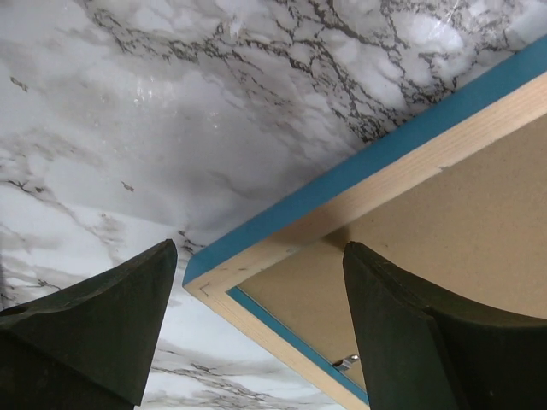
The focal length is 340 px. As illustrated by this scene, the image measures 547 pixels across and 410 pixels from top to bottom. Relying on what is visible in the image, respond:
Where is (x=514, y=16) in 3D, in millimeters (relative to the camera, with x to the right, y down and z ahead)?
(80, -65, 112)

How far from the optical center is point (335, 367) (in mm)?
218

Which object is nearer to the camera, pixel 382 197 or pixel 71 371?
pixel 71 371

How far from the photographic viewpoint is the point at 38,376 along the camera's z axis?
0.063 meters

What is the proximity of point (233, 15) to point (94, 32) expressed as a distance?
0.049 meters

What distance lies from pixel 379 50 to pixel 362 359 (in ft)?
0.362

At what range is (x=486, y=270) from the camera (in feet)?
0.570

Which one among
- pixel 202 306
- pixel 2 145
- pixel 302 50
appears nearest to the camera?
pixel 302 50

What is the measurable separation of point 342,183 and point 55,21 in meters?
0.117

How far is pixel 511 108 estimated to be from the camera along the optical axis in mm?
111

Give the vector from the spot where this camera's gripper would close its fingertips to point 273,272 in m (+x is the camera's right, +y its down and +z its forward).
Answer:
(0.005, 0.013, 0.019)

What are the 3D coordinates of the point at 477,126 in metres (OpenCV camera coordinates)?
(0.070, -0.028, 0.114)

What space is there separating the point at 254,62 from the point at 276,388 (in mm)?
228

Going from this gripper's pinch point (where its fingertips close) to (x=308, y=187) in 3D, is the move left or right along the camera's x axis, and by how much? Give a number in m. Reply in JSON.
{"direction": "right", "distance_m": 0.020}

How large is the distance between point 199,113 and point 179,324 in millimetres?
136

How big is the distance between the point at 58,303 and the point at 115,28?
92 mm

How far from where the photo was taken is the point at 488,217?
0.502ft

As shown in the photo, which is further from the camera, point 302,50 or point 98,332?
point 302,50

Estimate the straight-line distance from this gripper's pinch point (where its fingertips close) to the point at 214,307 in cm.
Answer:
4.3

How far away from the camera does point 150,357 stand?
0.121 m

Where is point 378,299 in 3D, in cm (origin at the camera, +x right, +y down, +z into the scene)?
(3.1, 2.8, 10.2)

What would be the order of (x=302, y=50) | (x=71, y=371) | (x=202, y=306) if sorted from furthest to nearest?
(x=202, y=306), (x=302, y=50), (x=71, y=371)

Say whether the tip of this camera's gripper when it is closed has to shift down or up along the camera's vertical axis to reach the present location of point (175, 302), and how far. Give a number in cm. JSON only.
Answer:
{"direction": "down", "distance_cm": 3.6}

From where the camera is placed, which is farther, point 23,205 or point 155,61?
point 23,205

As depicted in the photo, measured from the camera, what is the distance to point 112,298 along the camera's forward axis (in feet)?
0.297

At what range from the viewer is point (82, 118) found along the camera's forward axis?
13.3cm

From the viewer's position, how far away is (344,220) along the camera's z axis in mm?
137
